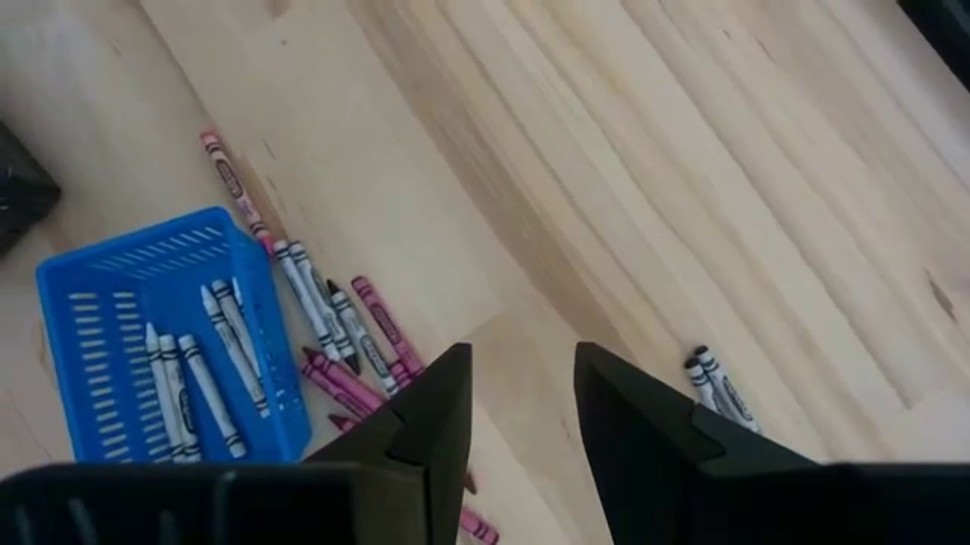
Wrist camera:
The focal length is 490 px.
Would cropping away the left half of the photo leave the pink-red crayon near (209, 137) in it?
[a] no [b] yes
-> a
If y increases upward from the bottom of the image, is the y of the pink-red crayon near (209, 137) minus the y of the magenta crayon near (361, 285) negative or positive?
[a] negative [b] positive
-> b
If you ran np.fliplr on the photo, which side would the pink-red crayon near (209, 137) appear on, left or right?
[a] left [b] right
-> b
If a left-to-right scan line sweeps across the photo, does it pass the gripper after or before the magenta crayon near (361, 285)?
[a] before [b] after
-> b
